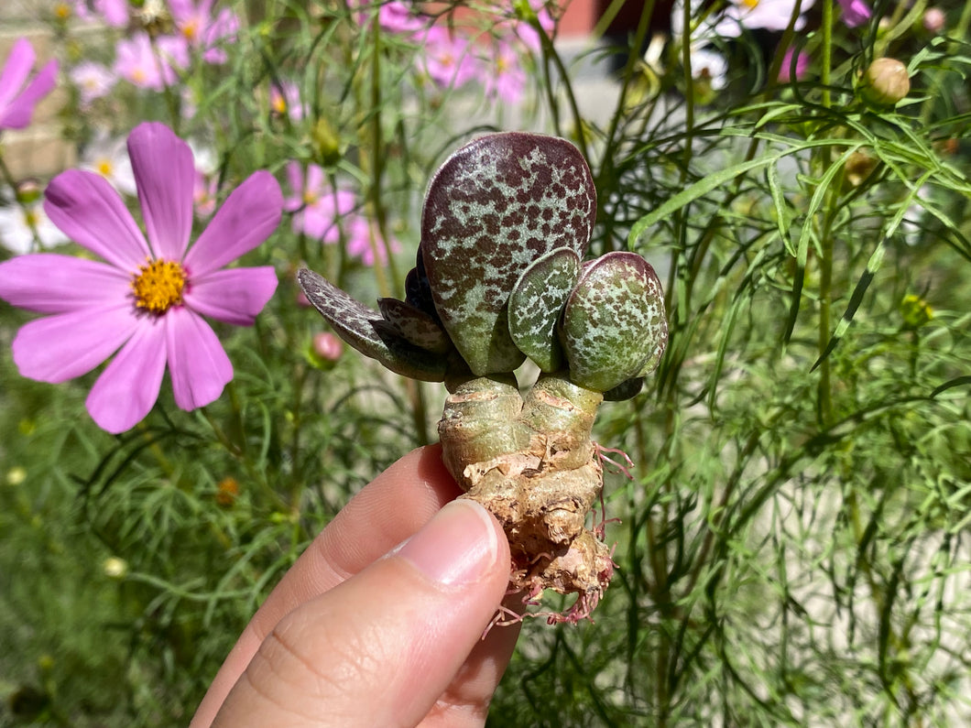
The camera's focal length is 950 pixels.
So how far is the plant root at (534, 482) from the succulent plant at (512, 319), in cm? 2.6 cm
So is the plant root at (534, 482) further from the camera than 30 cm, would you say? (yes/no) no
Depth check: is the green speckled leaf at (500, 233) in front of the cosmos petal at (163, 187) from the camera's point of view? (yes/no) yes
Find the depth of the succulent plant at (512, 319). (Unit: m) 0.138 m
